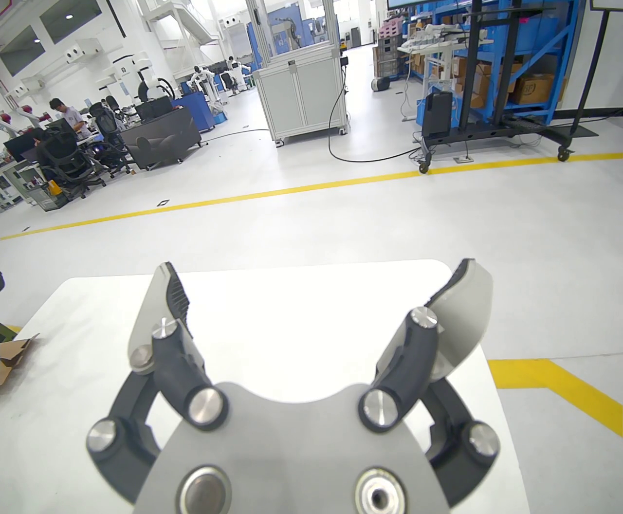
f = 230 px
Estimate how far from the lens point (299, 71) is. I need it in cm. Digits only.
232.5
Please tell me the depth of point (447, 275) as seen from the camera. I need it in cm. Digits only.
39.2
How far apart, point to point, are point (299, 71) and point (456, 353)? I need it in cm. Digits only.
290.1
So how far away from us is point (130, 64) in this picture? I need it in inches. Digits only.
78.8
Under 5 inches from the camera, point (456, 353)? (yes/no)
Yes
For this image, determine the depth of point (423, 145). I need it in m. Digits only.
1.801
